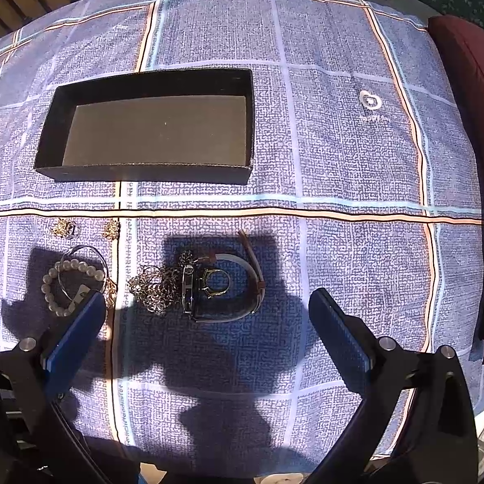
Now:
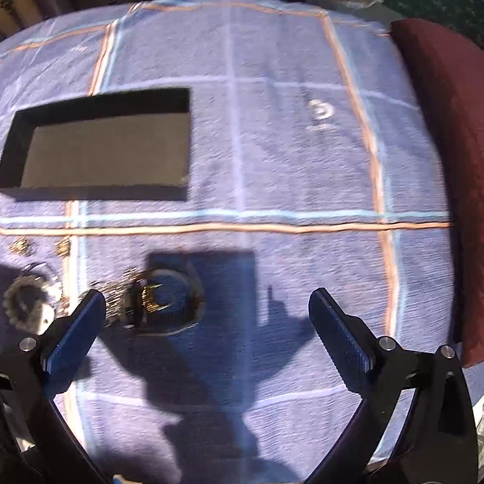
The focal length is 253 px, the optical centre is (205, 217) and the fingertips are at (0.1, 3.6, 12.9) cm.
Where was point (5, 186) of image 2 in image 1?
[45, 166]
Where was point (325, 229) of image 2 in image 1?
[376, 219]
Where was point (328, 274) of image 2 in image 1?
[378, 263]
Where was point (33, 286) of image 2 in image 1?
[76, 271]
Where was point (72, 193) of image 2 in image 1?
[120, 173]
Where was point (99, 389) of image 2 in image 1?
[146, 378]
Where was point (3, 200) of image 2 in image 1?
[41, 180]
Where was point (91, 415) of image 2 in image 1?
[134, 404]
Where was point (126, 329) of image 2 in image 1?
[181, 315]
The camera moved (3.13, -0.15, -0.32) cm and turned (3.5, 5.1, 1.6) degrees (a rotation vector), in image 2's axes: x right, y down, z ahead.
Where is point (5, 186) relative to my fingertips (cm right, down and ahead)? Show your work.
In image 1: (45, 166)
Lens distortion: too large to triangulate
Depth ≈ 20.4 cm
Right of the camera ≈ -21.0 cm
Down from the camera ≈ -3.3 cm
From the fingertips = (right, down, depth) - fingertips = (-21.0, -3.3, 20.4) - (0.1, 3.6, 12.9) = (-21.1, -6.9, 7.5) cm
Is that point where the fingertips would close? no
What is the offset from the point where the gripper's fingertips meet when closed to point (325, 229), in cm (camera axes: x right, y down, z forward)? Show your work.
In image 1: (376, 219)
Lens distortion: too large to triangulate
Depth ≈ 21.1 cm
Right of the camera ≈ 11.0 cm
Down from the camera ≈ 1.1 cm
From the fingertips = (right, down, depth) - fingertips = (11.0, 1.1, 21.1) - (0.1, 3.6, 12.9) = (10.9, -2.5, 8.2) cm
Is that point where the fingertips would close? no
